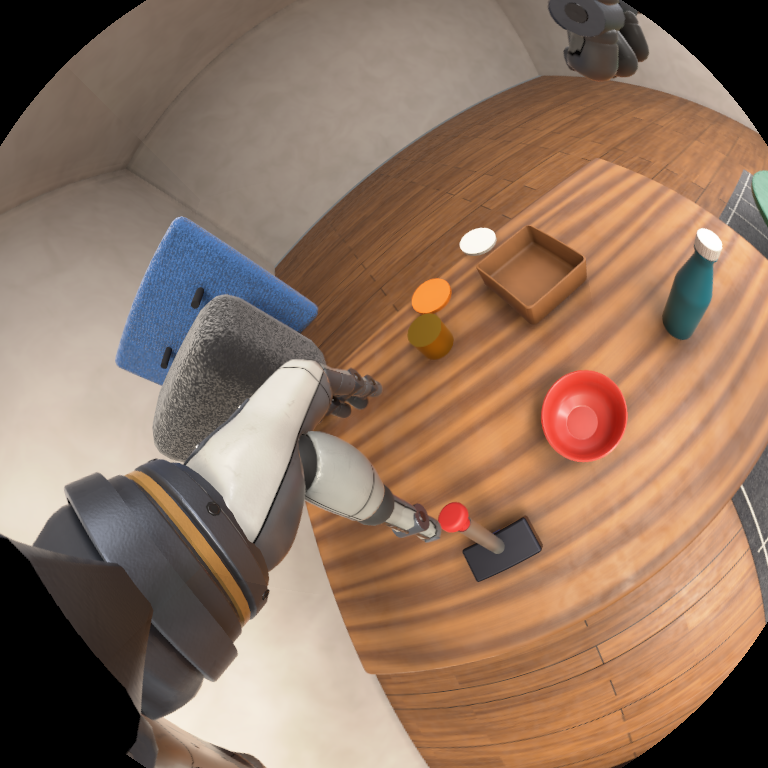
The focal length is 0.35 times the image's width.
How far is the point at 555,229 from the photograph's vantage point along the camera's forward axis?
0.396 meters

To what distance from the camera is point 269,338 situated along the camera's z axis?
45.7 cm

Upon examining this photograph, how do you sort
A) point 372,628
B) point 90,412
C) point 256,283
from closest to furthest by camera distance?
point 372,628, point 256,283, point 90,412

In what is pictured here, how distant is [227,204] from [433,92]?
3.468 metres

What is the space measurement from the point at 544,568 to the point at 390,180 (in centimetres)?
360.3

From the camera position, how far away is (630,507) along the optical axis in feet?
0.690

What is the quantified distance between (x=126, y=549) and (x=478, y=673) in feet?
4.772

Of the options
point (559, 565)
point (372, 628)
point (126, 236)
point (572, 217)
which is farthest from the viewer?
point (126, 236)

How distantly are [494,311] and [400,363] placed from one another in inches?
7.78

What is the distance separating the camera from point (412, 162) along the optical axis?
2.556 m

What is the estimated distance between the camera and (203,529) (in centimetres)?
4.8

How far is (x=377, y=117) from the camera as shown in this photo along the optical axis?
2.515 m

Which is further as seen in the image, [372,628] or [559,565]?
[372,628]

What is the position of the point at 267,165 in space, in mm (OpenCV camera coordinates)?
(-1571, -2946, 2597)

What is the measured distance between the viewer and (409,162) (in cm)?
260.2

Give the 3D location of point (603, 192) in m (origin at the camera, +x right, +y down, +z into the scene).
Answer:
(0.469, -0.409, 0.340)

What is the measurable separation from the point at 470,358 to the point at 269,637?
1335 millimetres

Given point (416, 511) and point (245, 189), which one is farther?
point (245, 189)

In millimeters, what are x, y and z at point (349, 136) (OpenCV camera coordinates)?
(-479, -3435, 2652)

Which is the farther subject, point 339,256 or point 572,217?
point 339,256

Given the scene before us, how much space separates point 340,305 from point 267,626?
85.95 inches

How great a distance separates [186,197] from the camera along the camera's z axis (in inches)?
94.52

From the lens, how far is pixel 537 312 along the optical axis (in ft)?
1.144
